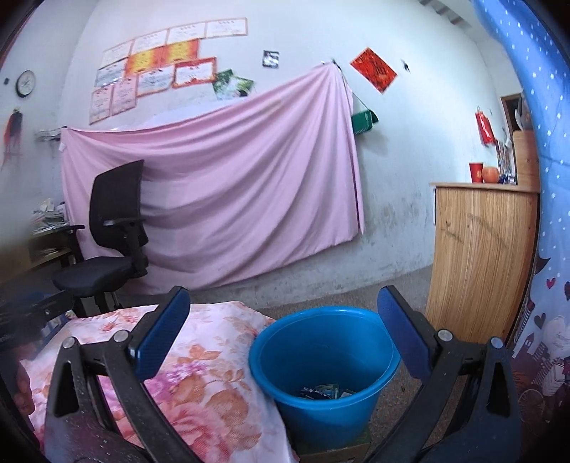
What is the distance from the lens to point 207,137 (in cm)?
104.3

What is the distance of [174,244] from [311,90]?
1.18m

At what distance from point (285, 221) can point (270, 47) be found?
44.65 inches

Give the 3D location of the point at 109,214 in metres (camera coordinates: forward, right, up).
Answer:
(0.892, -0.910, 0.068)

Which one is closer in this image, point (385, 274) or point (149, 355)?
point (149, 355)

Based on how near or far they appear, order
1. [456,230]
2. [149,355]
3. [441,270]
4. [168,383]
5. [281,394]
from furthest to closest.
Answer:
[441,270] > [456,230] > [281,394] > [168,383] > [149,355]

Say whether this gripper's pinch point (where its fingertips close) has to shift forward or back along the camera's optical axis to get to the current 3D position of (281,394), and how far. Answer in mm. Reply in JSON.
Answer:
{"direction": "forward", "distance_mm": 104}

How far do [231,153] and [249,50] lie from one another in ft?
2.41

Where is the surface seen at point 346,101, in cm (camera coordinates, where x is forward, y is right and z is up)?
(112.5, 39.1, 76.0)

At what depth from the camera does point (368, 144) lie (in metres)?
1.27

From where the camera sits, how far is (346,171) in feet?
3.89

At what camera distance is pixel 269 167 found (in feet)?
3.75

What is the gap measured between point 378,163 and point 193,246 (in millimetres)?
1242

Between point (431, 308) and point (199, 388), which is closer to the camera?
point (199, 388)

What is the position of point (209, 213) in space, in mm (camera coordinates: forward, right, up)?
(1109, -379, 71)

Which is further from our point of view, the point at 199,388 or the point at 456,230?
the point at 456,230

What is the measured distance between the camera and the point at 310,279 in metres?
1.32

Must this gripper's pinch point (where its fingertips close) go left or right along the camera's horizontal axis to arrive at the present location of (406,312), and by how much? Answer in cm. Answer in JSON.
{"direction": "right", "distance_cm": 5.4}

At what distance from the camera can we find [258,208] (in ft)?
3.81

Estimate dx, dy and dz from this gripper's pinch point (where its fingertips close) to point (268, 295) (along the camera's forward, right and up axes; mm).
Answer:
(1163, -80, -382)

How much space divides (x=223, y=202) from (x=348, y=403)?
1.05m

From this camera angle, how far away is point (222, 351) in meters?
0.28

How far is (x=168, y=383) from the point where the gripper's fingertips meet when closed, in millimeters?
235

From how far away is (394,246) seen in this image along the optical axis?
140.8 centimetres

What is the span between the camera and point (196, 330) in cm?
35.3

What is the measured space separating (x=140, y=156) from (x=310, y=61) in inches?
46.68

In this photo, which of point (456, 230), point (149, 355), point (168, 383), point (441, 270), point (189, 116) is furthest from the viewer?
point (189, 116)
